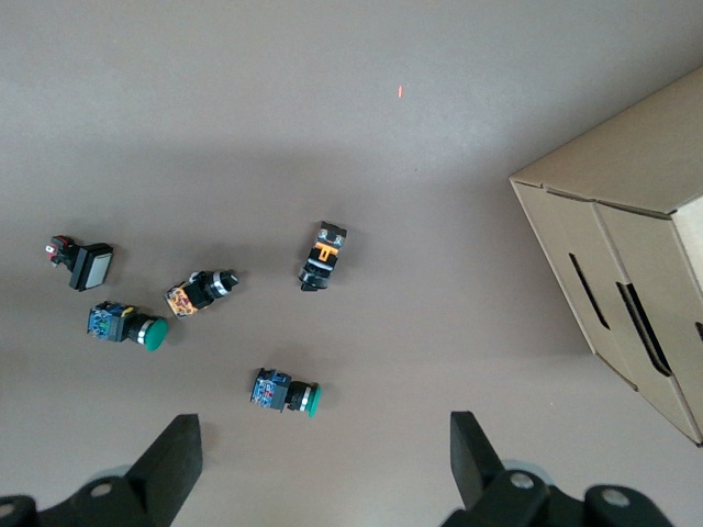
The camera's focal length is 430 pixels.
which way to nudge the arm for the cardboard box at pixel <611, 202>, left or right Right.
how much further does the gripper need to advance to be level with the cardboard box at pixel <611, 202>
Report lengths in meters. 0.108 m.
